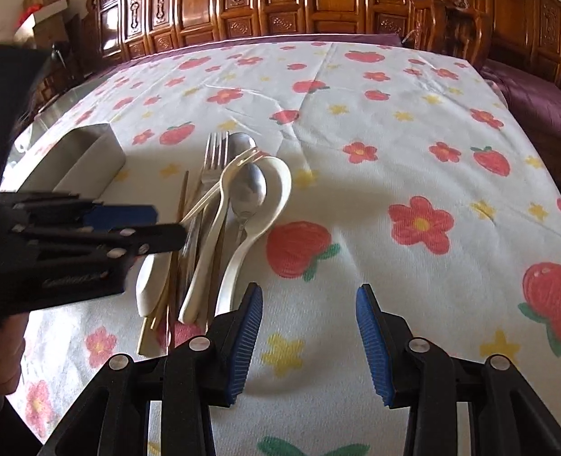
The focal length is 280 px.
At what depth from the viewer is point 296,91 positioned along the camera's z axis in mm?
362

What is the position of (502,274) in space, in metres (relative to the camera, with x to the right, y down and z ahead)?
(0.164, 0.036, 0.157)

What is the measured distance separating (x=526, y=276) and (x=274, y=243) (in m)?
0.202

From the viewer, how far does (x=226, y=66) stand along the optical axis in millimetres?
484

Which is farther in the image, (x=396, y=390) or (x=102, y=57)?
(x=102, y=57)

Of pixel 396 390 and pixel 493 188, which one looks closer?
pixel 396 390

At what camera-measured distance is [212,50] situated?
598 millimetres

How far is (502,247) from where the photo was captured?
0.559 ft

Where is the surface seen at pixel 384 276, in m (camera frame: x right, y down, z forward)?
(0.069, 0.033, 0.175)

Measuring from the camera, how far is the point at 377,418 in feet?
0.396

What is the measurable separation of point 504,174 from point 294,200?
8.82 inches

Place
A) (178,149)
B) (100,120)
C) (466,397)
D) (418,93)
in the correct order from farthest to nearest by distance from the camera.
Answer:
(100,120), (418,93), (178,149), (466,397)

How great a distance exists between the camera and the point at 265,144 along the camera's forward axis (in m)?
0.283

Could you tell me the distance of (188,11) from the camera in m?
1.062

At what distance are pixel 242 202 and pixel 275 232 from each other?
0.035 metres

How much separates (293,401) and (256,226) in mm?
125

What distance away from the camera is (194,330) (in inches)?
6.68
